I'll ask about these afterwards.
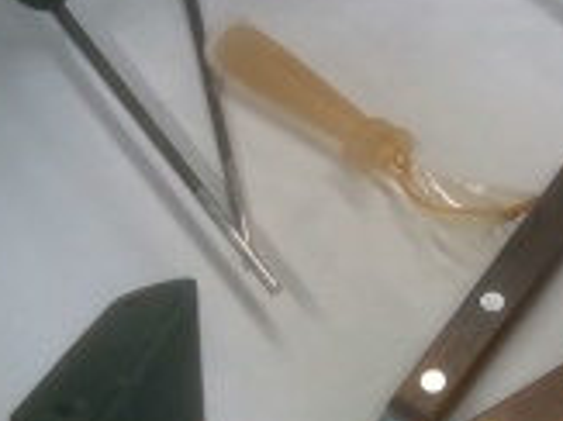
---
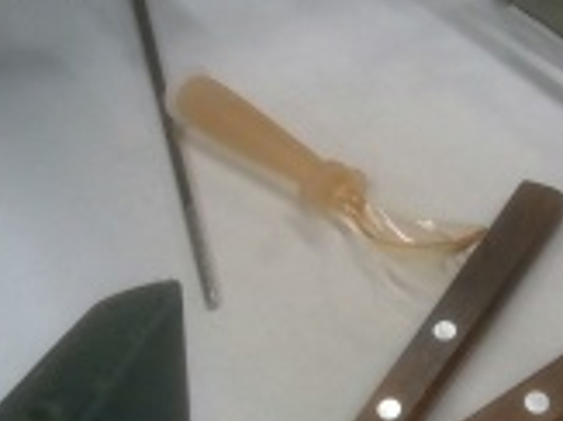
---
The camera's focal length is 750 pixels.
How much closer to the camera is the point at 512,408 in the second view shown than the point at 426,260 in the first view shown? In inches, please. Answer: 1.4 in.
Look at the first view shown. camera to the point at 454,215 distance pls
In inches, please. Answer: 8.5 in.
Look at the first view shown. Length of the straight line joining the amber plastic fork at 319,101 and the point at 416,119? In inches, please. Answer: 1.3 in.
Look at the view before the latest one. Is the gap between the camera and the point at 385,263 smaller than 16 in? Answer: Yes.
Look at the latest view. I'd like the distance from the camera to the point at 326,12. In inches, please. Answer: 12.5 in.
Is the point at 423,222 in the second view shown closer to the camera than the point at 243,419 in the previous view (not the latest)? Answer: No.
